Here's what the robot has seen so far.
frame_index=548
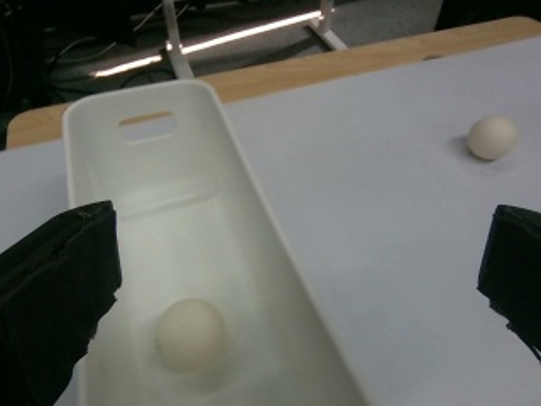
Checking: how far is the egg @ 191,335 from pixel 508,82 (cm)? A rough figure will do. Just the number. 47
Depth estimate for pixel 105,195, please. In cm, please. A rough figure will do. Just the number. 28
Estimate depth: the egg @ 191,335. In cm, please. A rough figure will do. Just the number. 20
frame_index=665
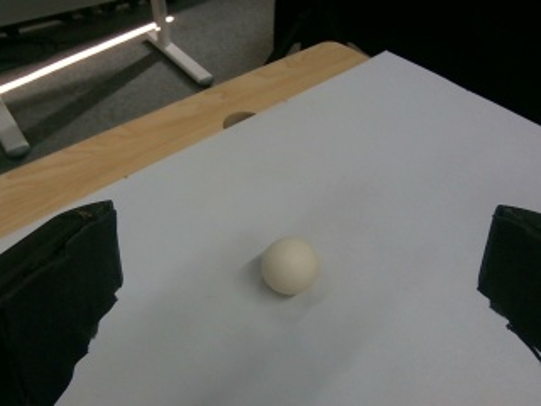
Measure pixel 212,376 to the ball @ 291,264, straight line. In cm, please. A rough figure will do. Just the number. 9
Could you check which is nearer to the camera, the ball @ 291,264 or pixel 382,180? ball @ 291,264
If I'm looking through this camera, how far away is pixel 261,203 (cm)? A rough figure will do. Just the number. 32
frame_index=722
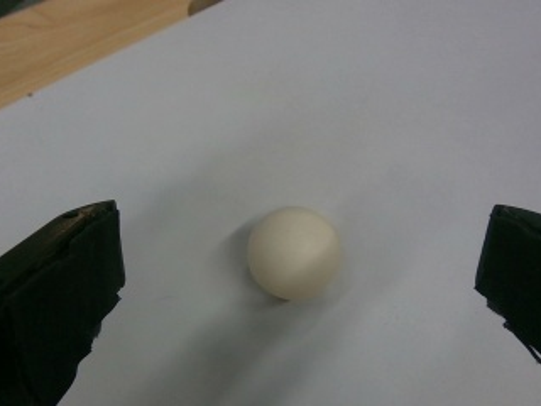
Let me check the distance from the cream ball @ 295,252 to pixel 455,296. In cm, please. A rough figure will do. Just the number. 9
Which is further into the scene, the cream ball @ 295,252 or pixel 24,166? pixel 24,166
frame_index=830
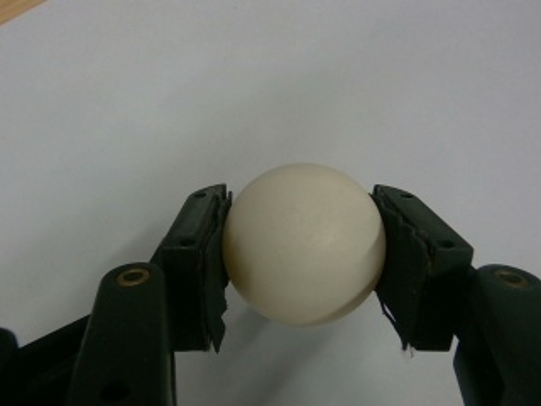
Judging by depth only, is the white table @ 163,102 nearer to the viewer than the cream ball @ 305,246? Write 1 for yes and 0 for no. 0
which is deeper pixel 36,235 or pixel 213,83 pixel 213,83
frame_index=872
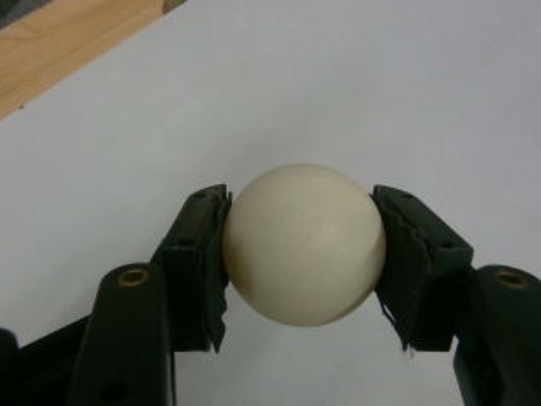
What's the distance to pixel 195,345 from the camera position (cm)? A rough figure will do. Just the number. 8
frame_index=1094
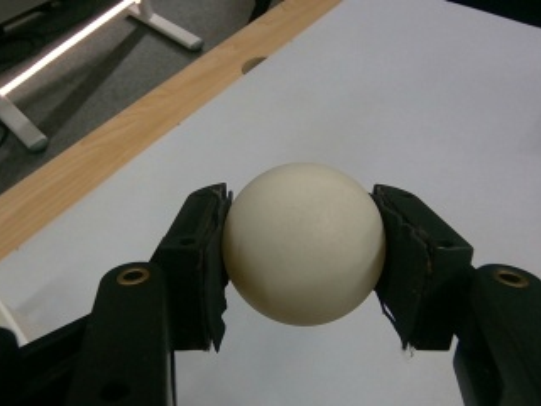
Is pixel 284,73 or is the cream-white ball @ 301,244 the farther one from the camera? pixel 284,73
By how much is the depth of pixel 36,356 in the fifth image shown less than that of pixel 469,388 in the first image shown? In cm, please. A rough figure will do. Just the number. 16
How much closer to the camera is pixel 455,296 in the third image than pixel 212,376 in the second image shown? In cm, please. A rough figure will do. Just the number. 5
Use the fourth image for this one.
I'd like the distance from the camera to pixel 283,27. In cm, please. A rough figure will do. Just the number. 19
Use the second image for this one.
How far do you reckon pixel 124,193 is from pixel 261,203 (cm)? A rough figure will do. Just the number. 12
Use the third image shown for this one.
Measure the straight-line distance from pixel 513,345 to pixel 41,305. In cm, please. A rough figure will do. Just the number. 20
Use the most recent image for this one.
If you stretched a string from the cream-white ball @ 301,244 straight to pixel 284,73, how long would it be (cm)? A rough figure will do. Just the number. 41
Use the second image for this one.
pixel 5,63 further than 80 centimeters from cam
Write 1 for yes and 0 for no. 1
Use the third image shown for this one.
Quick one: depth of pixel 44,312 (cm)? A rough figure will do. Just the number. 6
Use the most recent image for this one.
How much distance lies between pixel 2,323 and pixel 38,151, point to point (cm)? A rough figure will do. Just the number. 131
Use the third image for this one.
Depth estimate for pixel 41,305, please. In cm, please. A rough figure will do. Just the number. 6
